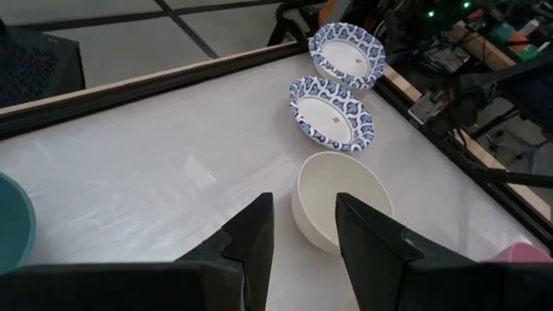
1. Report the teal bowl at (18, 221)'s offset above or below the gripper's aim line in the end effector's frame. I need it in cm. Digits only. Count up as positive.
-8.9
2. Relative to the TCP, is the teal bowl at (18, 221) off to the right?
No
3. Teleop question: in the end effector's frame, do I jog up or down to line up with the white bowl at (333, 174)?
down
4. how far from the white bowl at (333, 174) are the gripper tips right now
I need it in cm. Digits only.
36.4
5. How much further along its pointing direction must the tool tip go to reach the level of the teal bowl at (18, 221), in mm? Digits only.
125
